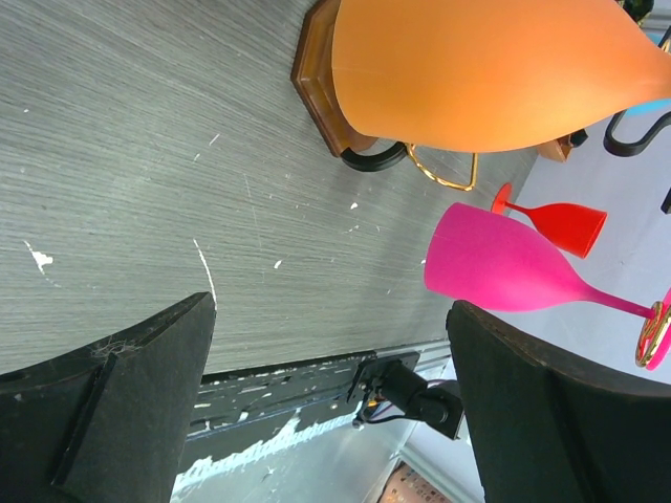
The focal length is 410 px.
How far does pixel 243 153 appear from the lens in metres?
0.31

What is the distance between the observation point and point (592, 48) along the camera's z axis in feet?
0.44

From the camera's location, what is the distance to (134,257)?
0.909 ft

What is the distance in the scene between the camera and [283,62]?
29.7cm

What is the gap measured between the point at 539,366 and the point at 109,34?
249 millimetres

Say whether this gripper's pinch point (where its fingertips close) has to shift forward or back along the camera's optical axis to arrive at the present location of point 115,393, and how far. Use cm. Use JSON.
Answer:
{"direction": "back", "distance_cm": 6.7}

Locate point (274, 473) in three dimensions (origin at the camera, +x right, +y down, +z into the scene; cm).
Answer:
(-8.2, 29.4, 54.4)

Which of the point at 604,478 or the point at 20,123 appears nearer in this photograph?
the point at 604,478

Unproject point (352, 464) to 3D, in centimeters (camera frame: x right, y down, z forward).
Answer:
(3.2, 39.4, 76.0)

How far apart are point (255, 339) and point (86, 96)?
0.847ft

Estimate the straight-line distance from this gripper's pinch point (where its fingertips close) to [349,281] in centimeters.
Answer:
34.1

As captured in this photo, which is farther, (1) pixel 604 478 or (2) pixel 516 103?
(2) pixel 516 103

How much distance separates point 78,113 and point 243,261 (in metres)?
0.17

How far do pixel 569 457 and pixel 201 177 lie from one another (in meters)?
0.27

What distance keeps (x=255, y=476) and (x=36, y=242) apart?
40.9 cm

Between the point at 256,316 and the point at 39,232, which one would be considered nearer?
the point at 39,232

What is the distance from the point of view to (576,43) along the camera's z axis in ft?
0.44

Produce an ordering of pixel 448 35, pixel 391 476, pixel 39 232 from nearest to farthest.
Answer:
pixel 448 35 < pixel 39 232 < pixel 391 476

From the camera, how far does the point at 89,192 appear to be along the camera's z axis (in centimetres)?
23.9

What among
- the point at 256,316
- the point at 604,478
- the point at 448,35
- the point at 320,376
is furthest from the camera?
the point at 320,376

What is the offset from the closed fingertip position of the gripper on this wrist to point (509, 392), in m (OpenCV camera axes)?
(0.043, 0.016, -0.053)

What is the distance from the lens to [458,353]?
0.14 meters

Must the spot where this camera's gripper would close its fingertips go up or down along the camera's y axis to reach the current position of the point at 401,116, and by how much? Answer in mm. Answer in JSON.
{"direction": "up", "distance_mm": 73}

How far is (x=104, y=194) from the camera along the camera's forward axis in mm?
246

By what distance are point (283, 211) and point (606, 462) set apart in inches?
12.55

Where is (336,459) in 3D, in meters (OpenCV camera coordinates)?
(0.000, 0.348, 0.689)

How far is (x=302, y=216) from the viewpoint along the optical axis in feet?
1.25
